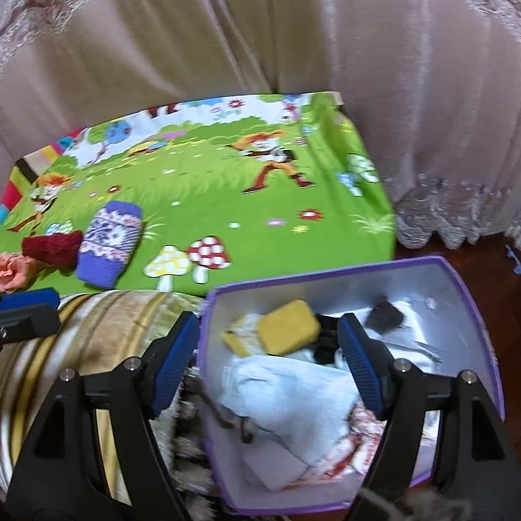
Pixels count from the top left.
Input: Would light from a torch held at the yellow sponge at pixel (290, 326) have to travel left or right across the picture to reach the purple patterned mitten?
Output: Left
Input: In image terms, which way, right or left, should the gripper shift to go from the purple patterned mitten over to the yellow sponge?
Output: Right
Input: If the image were flipped top to bottom before planning, on which side, right or left, would the purple-rimmed box at pixel (450, 322) appear?
Output: Right
